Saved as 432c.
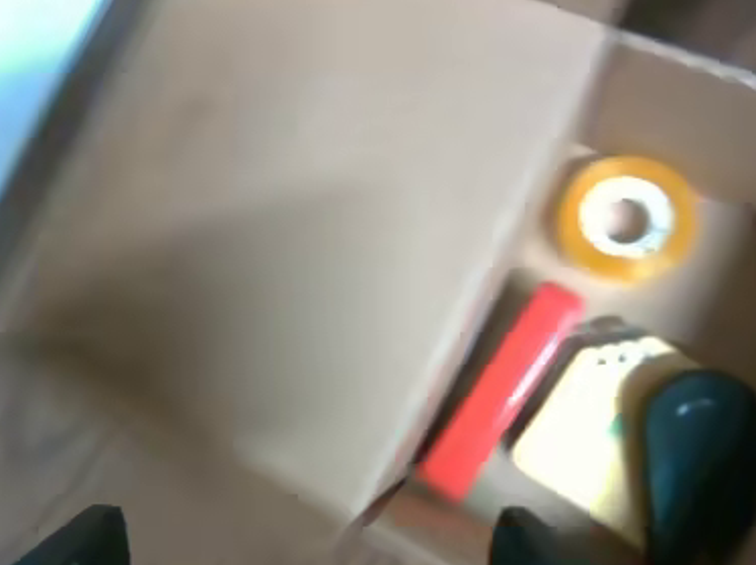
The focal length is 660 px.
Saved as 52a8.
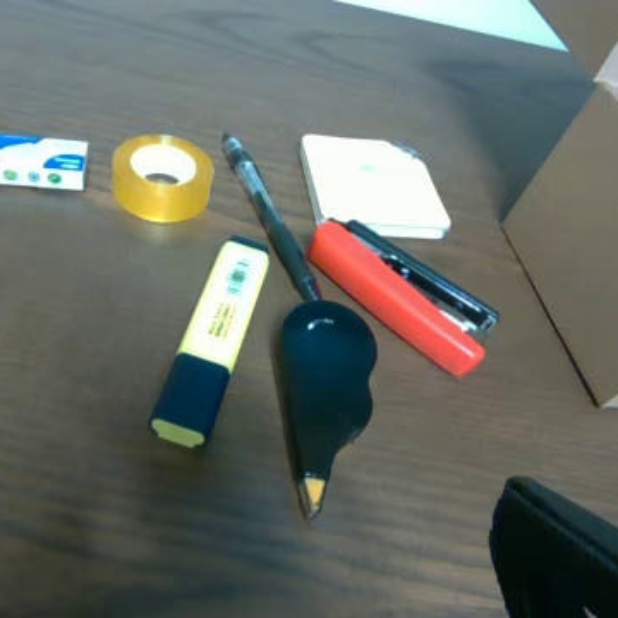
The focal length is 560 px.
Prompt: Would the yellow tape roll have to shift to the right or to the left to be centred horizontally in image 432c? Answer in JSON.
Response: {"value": "left"}

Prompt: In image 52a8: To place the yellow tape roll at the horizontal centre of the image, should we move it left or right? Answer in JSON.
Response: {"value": "right"}

